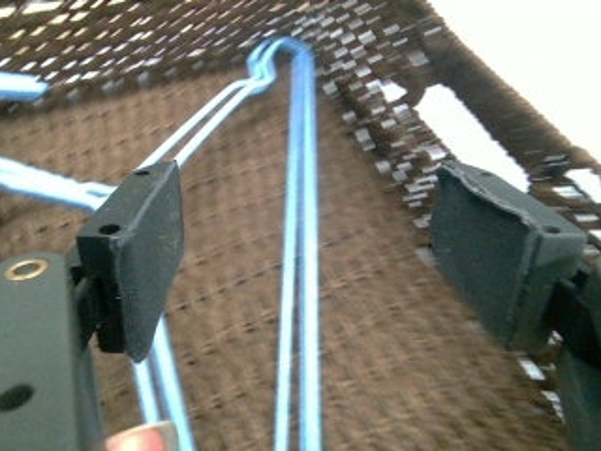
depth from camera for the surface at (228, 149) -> 280 millimeters
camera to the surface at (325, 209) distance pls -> 269 millimeters
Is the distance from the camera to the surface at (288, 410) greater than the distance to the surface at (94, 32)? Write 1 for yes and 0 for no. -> 0
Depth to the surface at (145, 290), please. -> 86 millimeters
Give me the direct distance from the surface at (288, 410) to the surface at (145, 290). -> 142 millimeters
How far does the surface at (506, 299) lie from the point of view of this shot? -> 89 millimeters
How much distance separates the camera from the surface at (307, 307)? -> 232 millimeters
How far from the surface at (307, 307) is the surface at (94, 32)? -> 224 millimeters
